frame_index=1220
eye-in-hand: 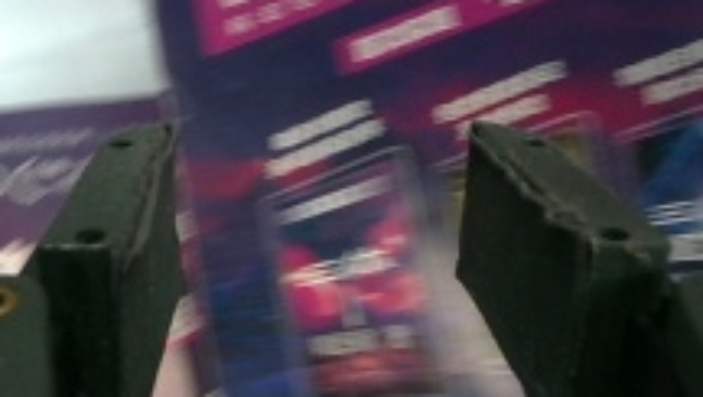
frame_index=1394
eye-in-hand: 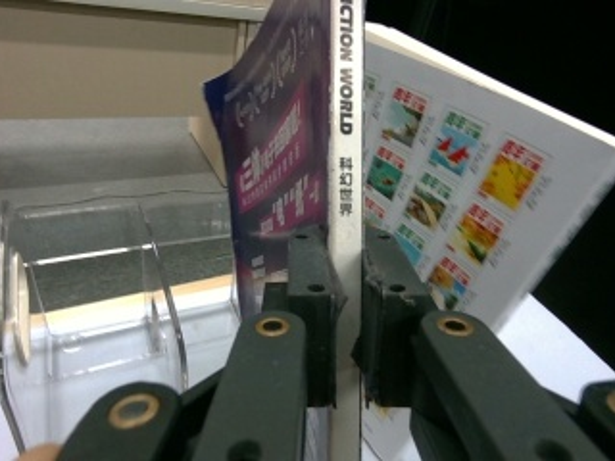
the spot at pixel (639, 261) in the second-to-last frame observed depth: 75mm
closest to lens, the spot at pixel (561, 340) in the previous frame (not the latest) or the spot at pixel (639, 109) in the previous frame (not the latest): The spot at pixel (561, 340) in the previous frame (not the latest)
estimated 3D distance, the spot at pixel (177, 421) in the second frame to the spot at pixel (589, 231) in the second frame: 1233mm
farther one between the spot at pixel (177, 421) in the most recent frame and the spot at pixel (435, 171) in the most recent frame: The spot at pixel (435, 171) in the most recent frame
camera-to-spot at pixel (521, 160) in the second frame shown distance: 192mm
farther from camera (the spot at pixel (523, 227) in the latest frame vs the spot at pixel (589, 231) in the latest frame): The spot at pixel (589, 231) in the latest frame
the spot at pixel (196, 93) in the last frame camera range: 1476mm
